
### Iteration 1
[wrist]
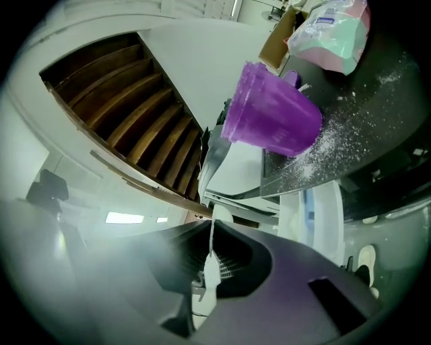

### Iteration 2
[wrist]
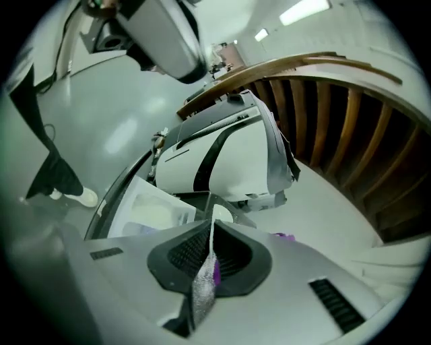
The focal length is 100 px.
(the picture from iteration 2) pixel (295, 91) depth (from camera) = 2.3 ft
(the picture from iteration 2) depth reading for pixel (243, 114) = 1.5 ft
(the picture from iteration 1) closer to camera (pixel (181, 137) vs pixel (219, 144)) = pixel (219, 144)
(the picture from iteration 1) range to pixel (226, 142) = 1.8 ft
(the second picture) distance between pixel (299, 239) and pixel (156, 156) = 6.0 ft
